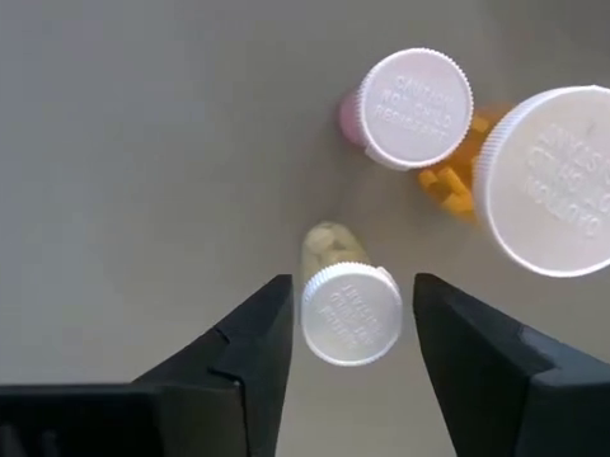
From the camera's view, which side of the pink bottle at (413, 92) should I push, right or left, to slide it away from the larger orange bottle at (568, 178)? right
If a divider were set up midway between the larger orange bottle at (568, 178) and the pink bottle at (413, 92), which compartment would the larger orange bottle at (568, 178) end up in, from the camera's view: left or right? right
